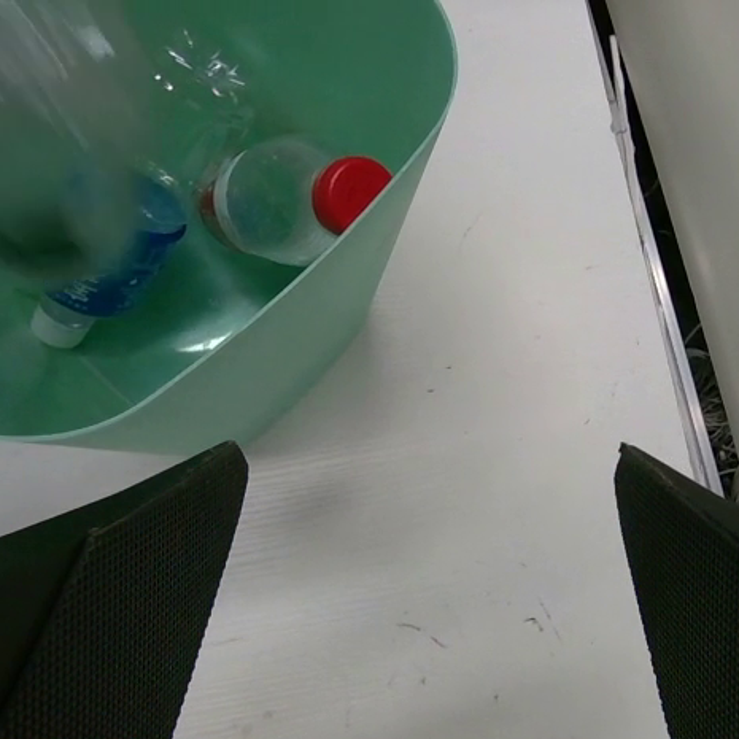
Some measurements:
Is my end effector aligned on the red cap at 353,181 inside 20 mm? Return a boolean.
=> false
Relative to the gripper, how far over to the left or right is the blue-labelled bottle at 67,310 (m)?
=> 0.218 m to the left
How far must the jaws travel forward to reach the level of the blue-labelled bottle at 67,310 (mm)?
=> 176 mm
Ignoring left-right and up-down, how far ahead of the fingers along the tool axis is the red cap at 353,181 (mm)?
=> 131 mm
